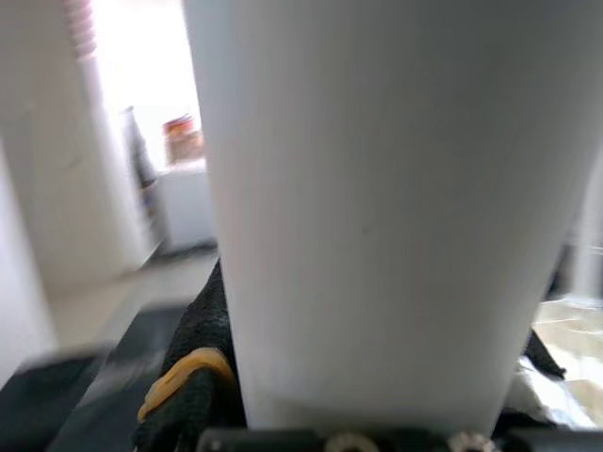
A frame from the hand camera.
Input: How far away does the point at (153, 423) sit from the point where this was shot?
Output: Approximately 0.06m
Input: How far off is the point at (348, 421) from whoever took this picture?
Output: Approximately 0.06m
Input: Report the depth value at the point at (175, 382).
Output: Approximately 0.07m
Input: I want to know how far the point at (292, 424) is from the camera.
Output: Approximately 0.07m
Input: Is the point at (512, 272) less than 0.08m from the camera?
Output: Yes
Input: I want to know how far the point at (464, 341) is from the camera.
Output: Approximately 0.06m
